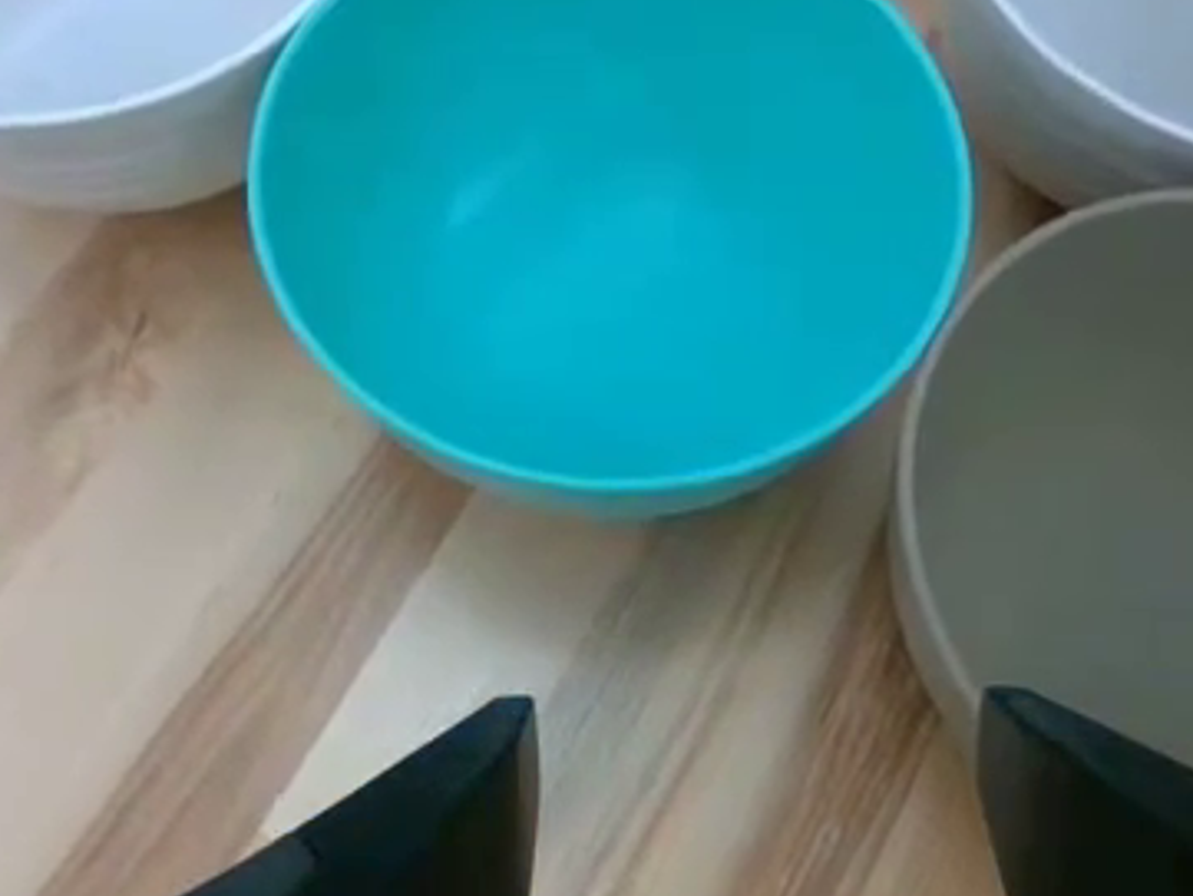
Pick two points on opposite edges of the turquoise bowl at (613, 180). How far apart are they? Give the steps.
Real size ≈ 14.7 cm
Opposite edges: (256, 231), (969, 231)
Apparent size = 969 - 256 = 713 px
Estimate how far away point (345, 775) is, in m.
0.255
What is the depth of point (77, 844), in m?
0.246
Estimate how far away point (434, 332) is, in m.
0.265
